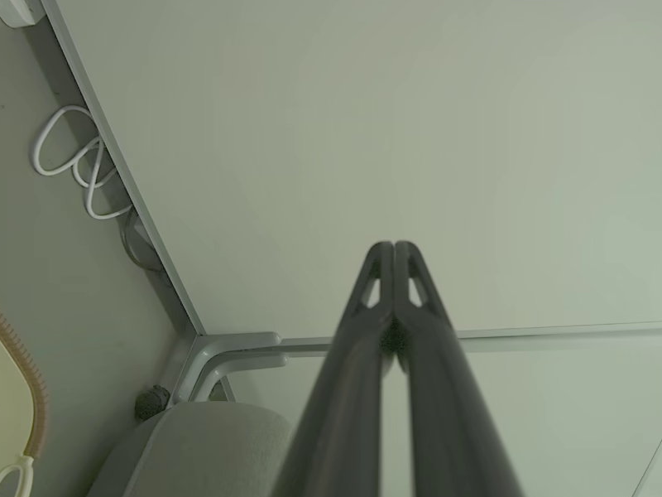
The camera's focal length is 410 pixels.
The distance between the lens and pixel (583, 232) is 27 in.
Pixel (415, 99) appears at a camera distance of 23 in.
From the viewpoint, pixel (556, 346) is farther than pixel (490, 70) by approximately 12 in.
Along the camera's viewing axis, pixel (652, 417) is 38 in out.
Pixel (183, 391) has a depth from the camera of 35 in.
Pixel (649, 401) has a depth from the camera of 36 in.
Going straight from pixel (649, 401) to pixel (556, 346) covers 14 in.
